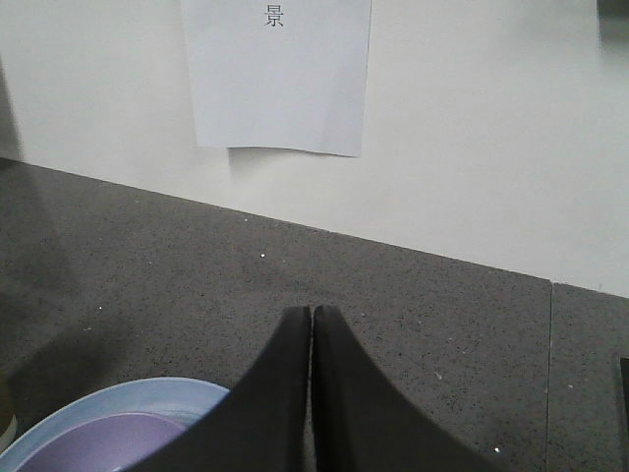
From where the picture was taken, point (95,411) is about 38.5 centimetres away.
Measured point to point, point (95,411) and point (327,247) are 31.8 centimetres apart.
Between point (485,309) and point (206,384), the distance is 29.3 centimetres.
Point (327,247) sits 61.4 centimetres from the camera.
From point (139,130) to point (587,357) it is 61.7 centimetres.
Point (587,357) appears at a camera distance of 45.4 centimetres.
The photo places point (485,309) at a depth of 51.2 centimetres.
From where the picture was taken, point (334,442) is about 6.5 centimetres away.
